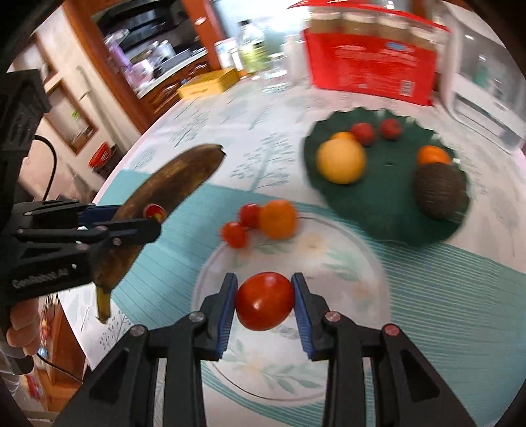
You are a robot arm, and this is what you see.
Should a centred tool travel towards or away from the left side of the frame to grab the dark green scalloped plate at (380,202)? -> away from
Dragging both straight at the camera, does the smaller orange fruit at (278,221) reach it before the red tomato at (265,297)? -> no
